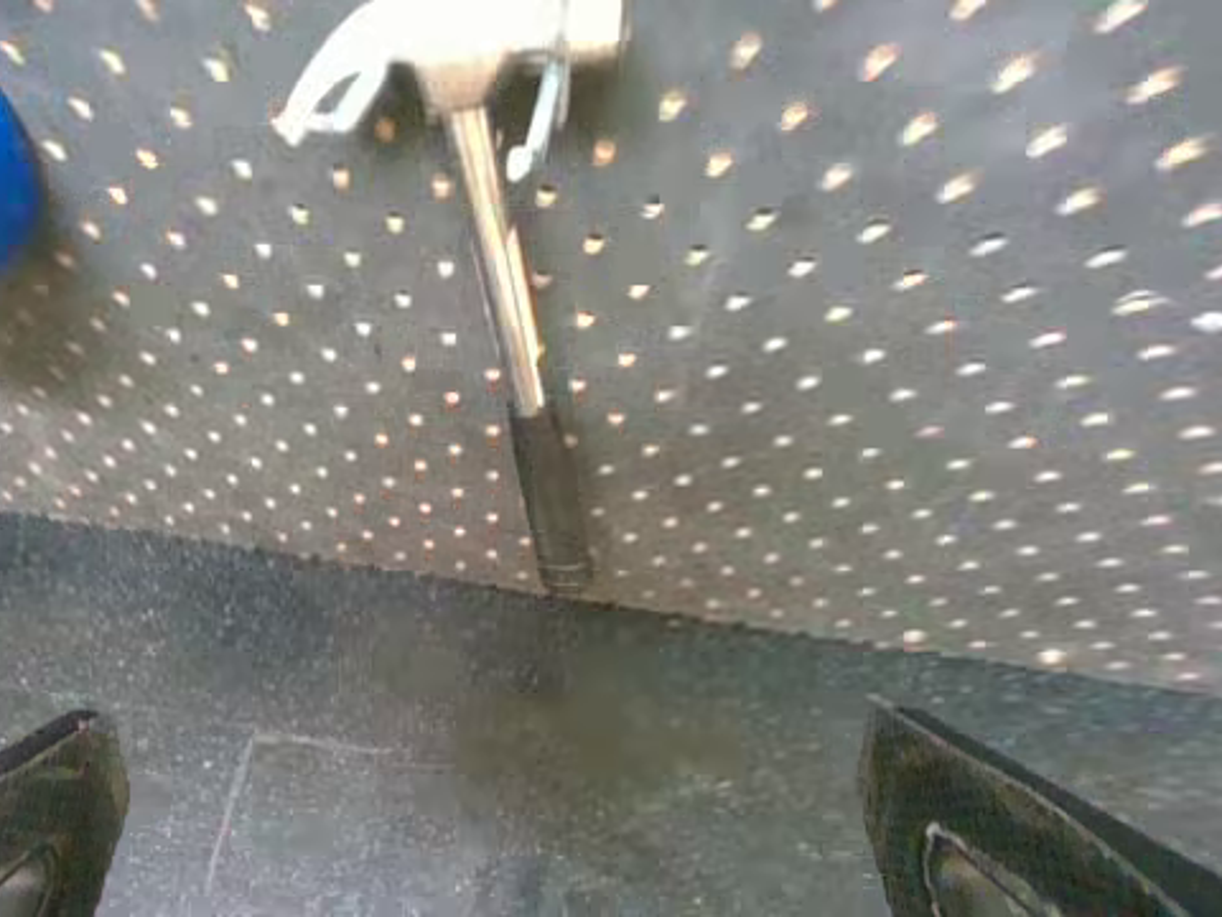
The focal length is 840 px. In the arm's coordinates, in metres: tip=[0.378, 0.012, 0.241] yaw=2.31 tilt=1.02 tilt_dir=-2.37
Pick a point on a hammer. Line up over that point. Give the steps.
Hammer: at (502, 243)
Spot straight below the gripper: (516, 874)
Offset right in the picture: about -0.003 m
Offset up in the picture: about 0.127 m
Picture right, in the arm's axes = (cos(yaw), sin(yaw)) = (cos(2.31), sin(2.31)) = (-0.674, 0.739)
Picture up, in the arm's axes = (-sin(yaw), cos(yaw)) = (-0.739, -0.674)
Move = offset right * picture right + offset up * picture up = -0.003 * (-0.674, 0.739) + 0.127 * (-0.739, -0.674) = (-0.092, -0.088) m
Goal = tip + move = (0.378, 0.012) + (-0.092, -0.088) = (0.286, -0.076) m
Length of the move = sqrt((-0.092)^2 + (-0.088)^2) = 0.127 m
Lined up before moving (within 0.02 m)? 0.127 >= 0.02, so no
